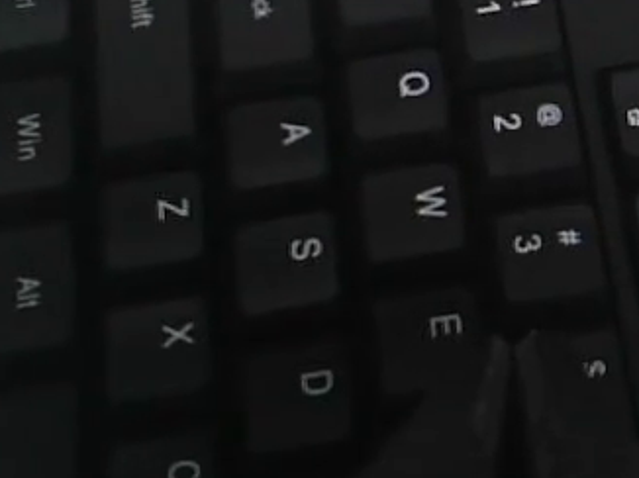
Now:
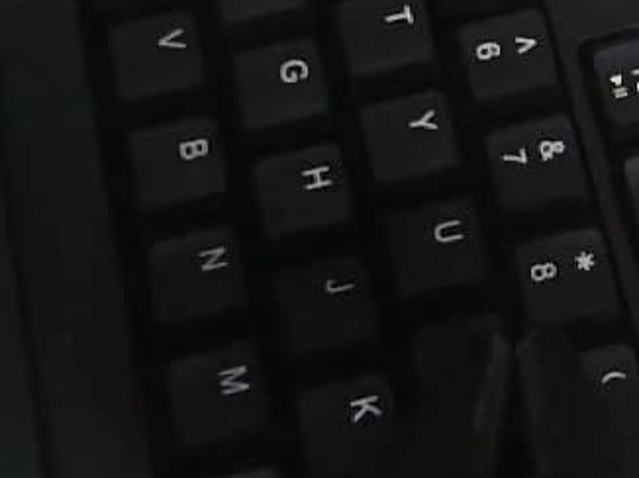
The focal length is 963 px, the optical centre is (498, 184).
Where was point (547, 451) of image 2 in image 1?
on the gripper
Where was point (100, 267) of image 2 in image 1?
out of view
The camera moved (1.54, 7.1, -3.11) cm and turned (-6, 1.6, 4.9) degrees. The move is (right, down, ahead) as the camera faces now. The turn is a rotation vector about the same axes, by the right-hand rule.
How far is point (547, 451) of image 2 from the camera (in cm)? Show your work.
In image 1: it moves with the camera, so can't triangulate
Depth by eye ≈ 8.6 cm
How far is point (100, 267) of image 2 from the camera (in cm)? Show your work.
In image 1: out of view, so can't triangulate
Depth by eye ≈ 15.6 cm
